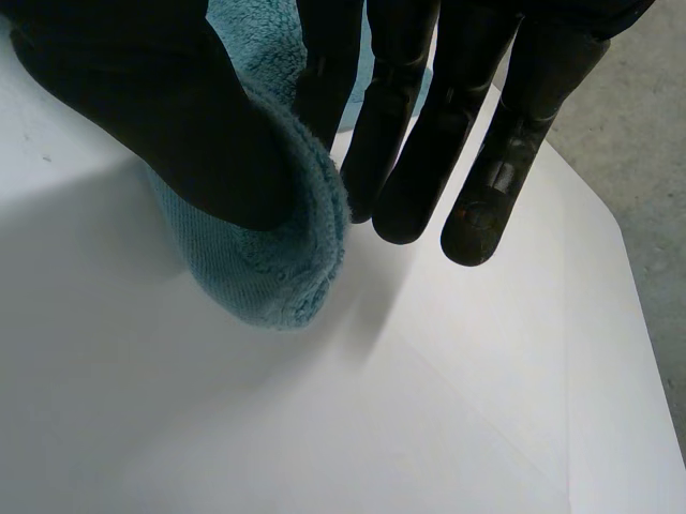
depth gap the surface at (420, 380) vs the surface at (20, 295) (cm):
6.4
d(the surface at (420, 380), the surface at (543, 377)) (cm):
9.9
distance camera to the surface at (398, 448) (cm):
13.7
the surface at (543, 377) distance from lens (cm):
22.1
the surface at (639, 182) depth value (cm):
58.6
estimated depth of the surface at (584, 139) (cm):
58.8
